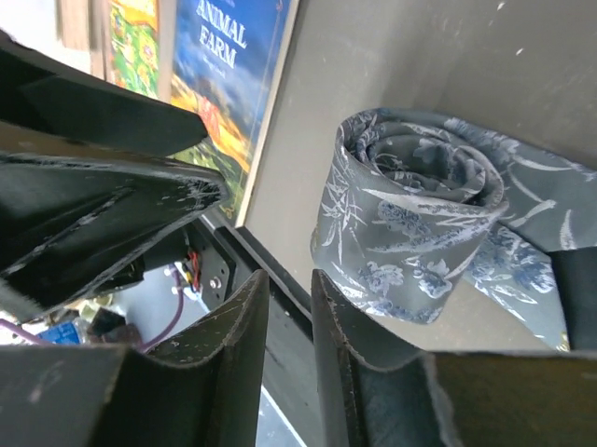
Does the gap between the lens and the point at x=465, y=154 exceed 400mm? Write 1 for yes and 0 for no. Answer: 0
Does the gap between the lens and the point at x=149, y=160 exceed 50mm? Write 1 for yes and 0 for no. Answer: 1
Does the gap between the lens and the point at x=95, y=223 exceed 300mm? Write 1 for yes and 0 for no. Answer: 0
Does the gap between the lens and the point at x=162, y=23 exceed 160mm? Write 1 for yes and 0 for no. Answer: 1
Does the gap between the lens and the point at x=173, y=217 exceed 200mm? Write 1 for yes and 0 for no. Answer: 0
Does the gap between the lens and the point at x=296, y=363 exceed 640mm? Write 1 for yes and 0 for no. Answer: 0
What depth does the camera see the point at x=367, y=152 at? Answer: 153mm.
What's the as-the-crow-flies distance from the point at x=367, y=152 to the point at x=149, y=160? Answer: 86mm.
